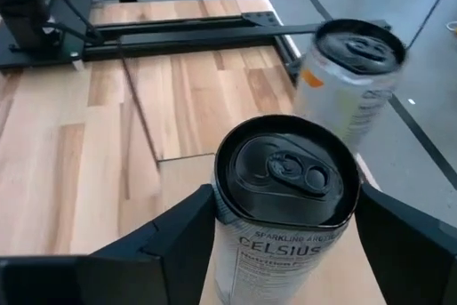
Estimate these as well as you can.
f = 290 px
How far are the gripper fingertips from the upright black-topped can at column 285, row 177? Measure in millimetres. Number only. 9
